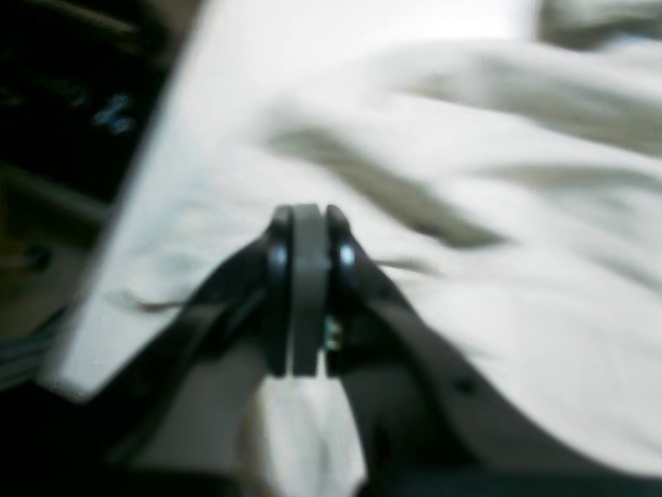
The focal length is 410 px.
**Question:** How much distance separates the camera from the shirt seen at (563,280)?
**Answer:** From the lens, the shirt seen at (563,280) is about 0.235 m away.

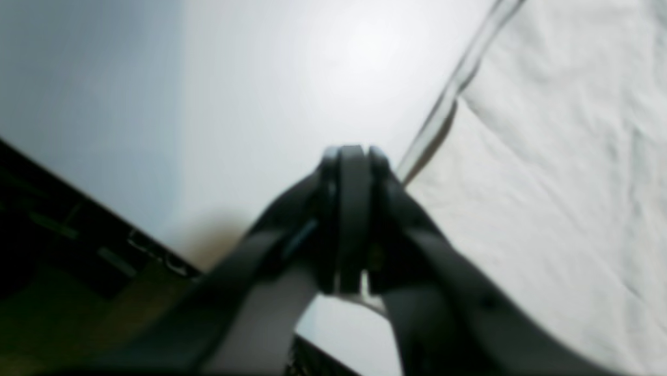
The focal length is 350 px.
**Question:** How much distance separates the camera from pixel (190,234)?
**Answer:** From the lens, pixel (190,234) is about 0.152 m away.

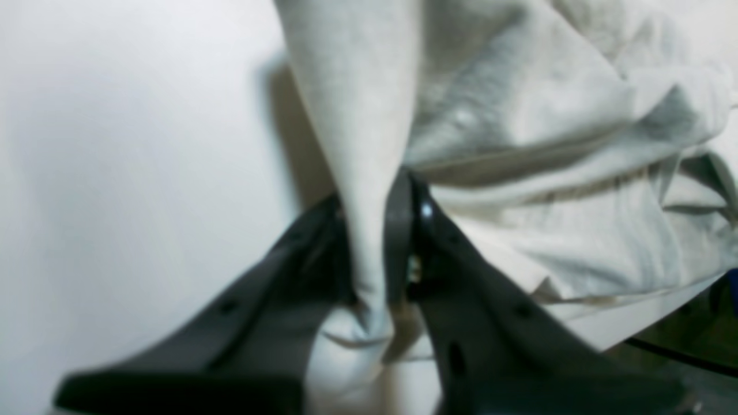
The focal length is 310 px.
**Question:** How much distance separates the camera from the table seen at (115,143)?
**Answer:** From the lens, the table seen at (115,143) is about 0.084 m away.

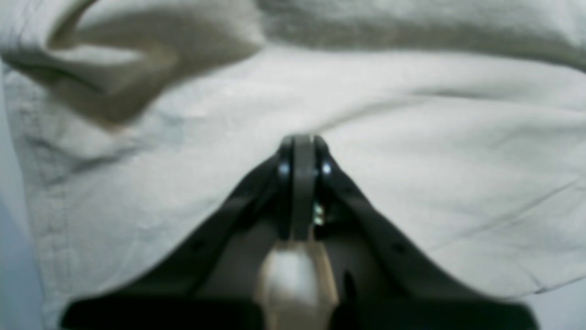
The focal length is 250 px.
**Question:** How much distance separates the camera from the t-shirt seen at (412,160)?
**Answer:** From the lens, the t-shirt seen at (412,160) is about 0.125 m away.

